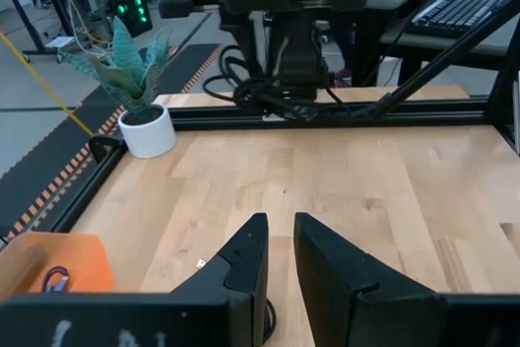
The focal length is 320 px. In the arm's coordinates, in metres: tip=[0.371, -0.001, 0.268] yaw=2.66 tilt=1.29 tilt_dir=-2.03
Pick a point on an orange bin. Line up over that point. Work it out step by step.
Orange bin: at (36, 251)
Going straight down, the gripper lands: below the picture
Error right in the picture ≈ -0.326 m
Error up in the picture ≈ 0.212 m
Picture right, in the arm's axes = (cos(yaw), sin(yaw)) = (cos(2.66), sin(2.66)) = (-0.886, 0.463)
Picture up, in the arm's axes = (-sin(yaw), cos(yaw)) = (-0.463, -0.886)
Move = error right * picture right + error up * picture up = -0.326 * (-0.886, 0.463) + 0.212 * (-0.463, -0.886) = (0.191, -0.339) m
Target = tip + move = (0.371, -0.001) + (0.191, -0.339) = (0.562, -0.340) m
Distance to move = sqrt(0.191^2 + (-0.339)^2) = 0.389 m
Lined up already (within 0.02 m)? 0.389 >= 0.02, so no
